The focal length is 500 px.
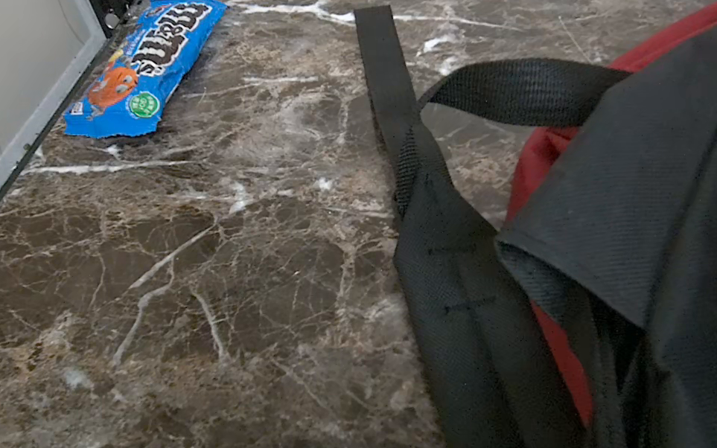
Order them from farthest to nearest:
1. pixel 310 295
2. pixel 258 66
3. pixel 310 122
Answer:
pixel 258 66 → pixel 310 122 → pixel 310 295

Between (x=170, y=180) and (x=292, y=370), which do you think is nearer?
(x=292, y=370)

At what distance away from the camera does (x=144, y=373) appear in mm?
197

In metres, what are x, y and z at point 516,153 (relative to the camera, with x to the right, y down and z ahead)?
(0.081, -0.034, 0.259)

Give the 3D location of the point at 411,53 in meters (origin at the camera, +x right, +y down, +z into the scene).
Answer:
(0.033, -0.102, 0.320)

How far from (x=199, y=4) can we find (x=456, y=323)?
0.269 m

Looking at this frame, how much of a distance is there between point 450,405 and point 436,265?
2.13 inches

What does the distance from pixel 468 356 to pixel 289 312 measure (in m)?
0.074

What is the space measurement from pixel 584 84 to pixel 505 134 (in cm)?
6.2

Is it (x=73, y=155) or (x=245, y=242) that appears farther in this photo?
(x=73, y=155)

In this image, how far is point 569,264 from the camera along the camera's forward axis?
13.7cm

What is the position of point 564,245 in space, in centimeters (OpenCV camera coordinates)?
(5.7, 0.5, 14.0)

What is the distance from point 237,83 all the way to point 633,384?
266 millimetres

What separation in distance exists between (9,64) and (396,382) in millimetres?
338

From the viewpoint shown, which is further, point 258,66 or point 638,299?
point 258,66

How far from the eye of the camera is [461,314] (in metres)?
0.195

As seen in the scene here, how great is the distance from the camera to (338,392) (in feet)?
0.614

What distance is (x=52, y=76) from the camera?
38.0 cm

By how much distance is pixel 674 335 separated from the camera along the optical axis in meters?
0.129

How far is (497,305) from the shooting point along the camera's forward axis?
0.196m

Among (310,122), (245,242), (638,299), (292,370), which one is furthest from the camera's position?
(310,122)

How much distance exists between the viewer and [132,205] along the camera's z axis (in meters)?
0.254

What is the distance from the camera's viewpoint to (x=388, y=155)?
0.865ft
